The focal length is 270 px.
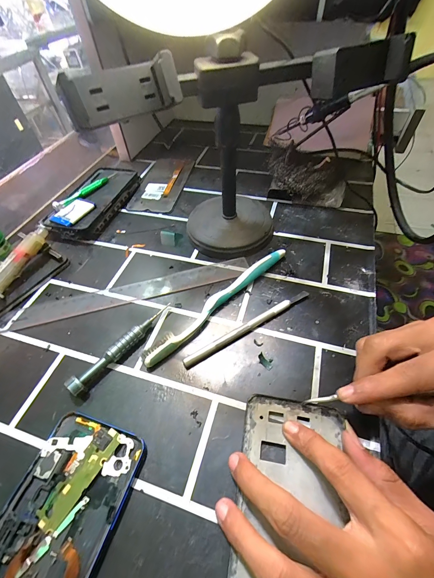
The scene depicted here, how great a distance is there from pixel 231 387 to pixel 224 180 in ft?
0.696

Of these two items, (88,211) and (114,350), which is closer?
(114,350)

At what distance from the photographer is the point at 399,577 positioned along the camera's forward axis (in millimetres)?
123

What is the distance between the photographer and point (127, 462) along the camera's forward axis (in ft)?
0.628

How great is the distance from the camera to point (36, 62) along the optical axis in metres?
1.156

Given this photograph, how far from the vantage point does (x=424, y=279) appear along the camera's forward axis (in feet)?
4.050

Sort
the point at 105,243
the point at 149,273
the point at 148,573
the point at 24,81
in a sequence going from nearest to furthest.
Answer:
1. the point at 148,573
2. the point at 149,273
3. the point at 105,243
4. the point at 24,81

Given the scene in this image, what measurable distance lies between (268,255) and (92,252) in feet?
0.712

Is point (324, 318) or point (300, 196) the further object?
point (300, 196)

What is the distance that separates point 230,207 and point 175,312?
0.142 m

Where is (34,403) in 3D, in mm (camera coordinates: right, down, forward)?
(-155, 97, 227)

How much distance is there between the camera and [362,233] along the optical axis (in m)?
0.330

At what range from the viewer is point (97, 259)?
0.330 meters

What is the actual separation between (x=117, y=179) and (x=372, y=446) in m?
0.440

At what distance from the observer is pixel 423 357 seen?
0.565ft

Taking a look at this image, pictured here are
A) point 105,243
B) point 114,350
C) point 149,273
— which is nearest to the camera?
point 114,350

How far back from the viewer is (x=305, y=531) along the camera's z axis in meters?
0.138

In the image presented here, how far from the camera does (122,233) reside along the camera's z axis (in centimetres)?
35.3

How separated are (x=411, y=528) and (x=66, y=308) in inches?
12.32

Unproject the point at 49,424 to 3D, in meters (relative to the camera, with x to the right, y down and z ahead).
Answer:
(-0.134, 0.109, 0.215)

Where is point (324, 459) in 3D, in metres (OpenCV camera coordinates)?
(0.066, 0.104, 0.165)

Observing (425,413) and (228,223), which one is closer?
(425,413)

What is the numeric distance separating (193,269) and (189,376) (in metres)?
0.122
